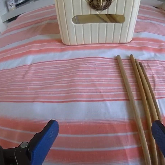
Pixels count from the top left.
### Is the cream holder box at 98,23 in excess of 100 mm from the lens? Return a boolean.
true

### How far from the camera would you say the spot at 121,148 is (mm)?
about 107 mm

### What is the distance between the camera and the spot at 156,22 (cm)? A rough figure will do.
about 30 cm

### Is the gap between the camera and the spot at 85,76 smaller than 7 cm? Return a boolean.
false

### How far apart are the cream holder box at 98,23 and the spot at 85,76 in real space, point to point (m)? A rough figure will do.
about 0.11 m

